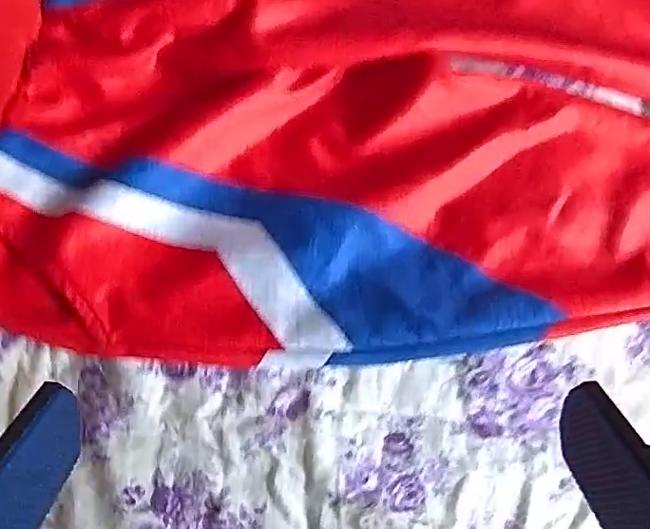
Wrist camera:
### From the camera's point of view, which is nearer: point 334,442 or point 572,35? Tell me briefly.
In the comparison between point 334,442 and point 572,35, the closer to the camera is point 334,442.

### does point 317,390 exceed 100 millimeters in distance from the camera
(Y/N)
Y

### how far is it point 253,311 to point 69,244
No need to be exact. Tell me briefly.
From point 253,311 to point 69,244 it is 92 millimeters.

